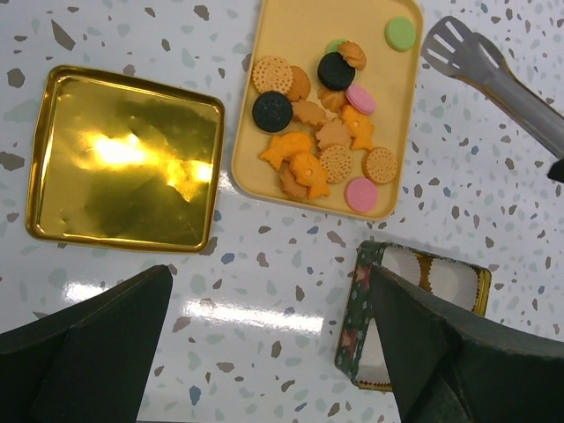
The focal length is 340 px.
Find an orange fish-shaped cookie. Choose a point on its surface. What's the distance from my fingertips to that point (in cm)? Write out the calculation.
Where the fingertips would meet: pixel (268, 271), depth ≈ 14.8 cm
Orange fish-shaped cookie: pixel (294, 143), depth ≈ 39.7 cm
Ahead = object depth - fingertip depth = 39.7 - 14.8 = 24.9 cm
Right of the fingertips ≈ 1.6 cm
Down from the fingertips ≈ -10.7 cm
Distance = sqrt(ahead^2 + right^2 + down^2) = sqrt(24.9^2 + 1.6^2 + (-10.7)^2) = 27.1 cm
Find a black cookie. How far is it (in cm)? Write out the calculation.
Location: (336, 74)
Opposite edges: (321, 59), (348, 85)
Size in pixels = sqrt((348 - 321)^2 + (85 - 59)^2) = 37 px
Physical size ≈ 4.5 cm
Depth = focal length * physical size / size in pixels = 340 * 4.5 / 37 = 41.4 cm
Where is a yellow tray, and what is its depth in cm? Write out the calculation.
Location: (124, 176)
Opposite edges: (115, 246), (136, 78)
Size in pixels = sqrt((136 - 115)^2 + (246 - 78)^2) = 169 px
Physical size ≈ 17.8 cm
Depth = focal length * physical size / size in pixels = 340 * 17.8 / 169 = 35.8 cm
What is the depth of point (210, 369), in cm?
38.5
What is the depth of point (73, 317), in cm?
8.7
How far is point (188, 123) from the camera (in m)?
0.38
